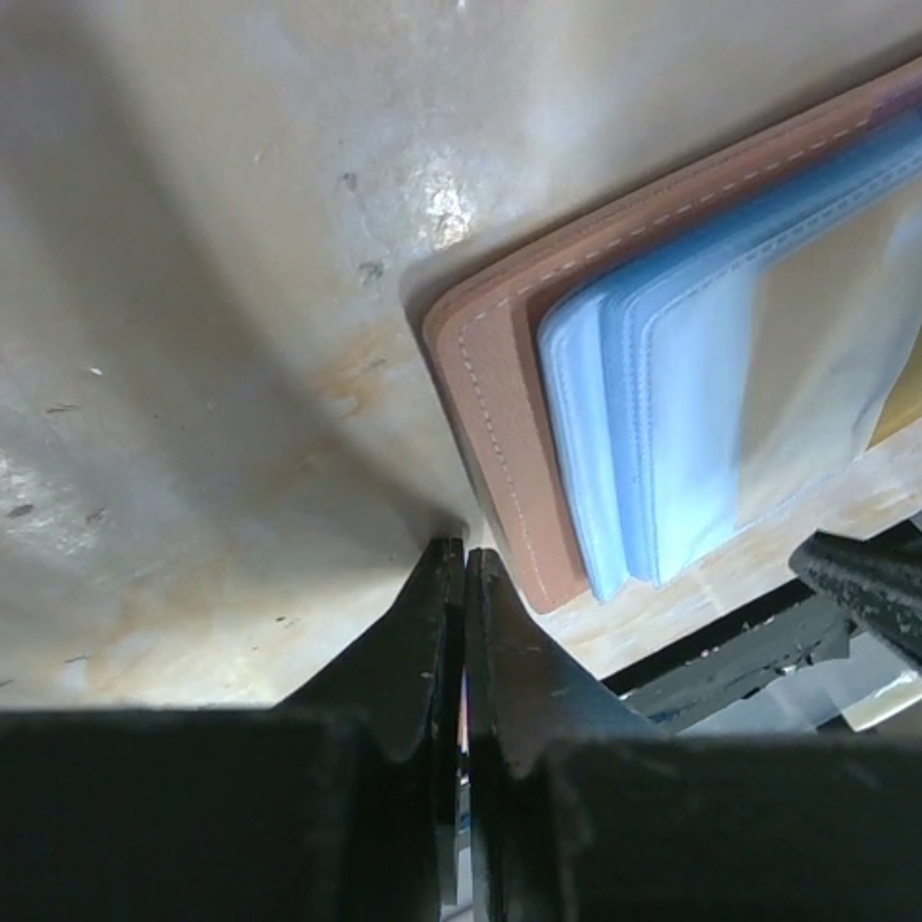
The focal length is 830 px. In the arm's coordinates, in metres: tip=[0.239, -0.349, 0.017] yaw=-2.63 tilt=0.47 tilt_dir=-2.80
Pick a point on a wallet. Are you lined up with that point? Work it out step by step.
Wallet: at (485, 317)
Where the gripper would land: (451, 552)
Error right in the image ≈ 0.002 m
Error up in the image ≈ 0.064 m
Image right, in the arm's axes = (cos(yaw), sin(yaw)) = (cos(-2.63), sin(-2.63)) = (-0.872, -0.490)
Image up, in the arm's axes = (-sin(yaw), cos(yaw)) = (0.490, -0.872)
Move = error right × image right + error up × image up = 0.002 × (-0.872, -0.490) + 0.064 × (0.490, -0.872) = (0.030, -0.057) m
Goal = tip + move = (0.239, -0.349) + (0.030, -0.057) = (0.269, -0.406) m
Distance to move = √(0.030² + (-0.057)²) = 0.064 m
Lined up (within 0.02 m)? 0.064 ≥ 0.02, so no
